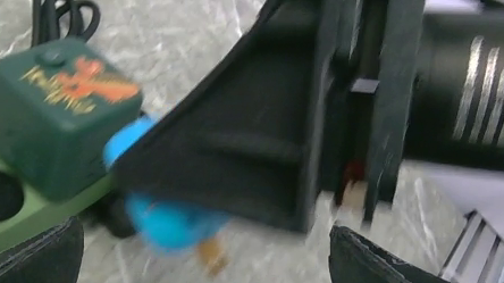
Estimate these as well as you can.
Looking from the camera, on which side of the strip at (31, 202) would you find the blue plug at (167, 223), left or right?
Right
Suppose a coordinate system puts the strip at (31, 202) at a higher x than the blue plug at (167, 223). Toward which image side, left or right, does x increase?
Left
